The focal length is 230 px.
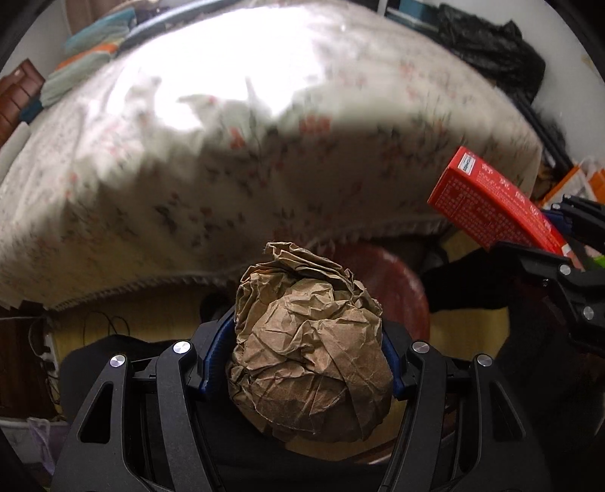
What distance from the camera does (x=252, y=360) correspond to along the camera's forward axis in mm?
61

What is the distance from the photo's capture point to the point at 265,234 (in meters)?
0.287

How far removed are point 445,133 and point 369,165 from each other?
0.341 feet

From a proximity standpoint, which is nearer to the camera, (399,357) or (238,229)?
(399,357)

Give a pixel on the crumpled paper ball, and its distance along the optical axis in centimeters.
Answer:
[306, 352], 5.9 centimeters

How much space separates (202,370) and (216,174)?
0.181 m

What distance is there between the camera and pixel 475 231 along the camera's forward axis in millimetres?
104

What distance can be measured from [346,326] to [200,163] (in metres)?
0.189

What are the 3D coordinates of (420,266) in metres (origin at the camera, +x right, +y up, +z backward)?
(0.388, -0.065, -0.679)

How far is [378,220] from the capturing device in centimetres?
34.3

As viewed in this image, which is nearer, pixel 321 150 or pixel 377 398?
pixel 377 398

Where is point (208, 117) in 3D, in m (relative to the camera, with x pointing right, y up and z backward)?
(-0.086, 0.121, -0.183)

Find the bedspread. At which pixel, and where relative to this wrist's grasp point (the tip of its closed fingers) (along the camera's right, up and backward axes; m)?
[235,159], offset (-0.058, 0.113, -0.063)

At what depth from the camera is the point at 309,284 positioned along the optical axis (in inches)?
3.10

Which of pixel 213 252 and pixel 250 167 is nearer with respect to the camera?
pixel 250 167

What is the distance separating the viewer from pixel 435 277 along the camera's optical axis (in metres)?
0.522

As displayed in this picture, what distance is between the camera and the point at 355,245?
41.5cm

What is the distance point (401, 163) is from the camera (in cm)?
23.4

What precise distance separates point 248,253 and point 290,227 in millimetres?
70
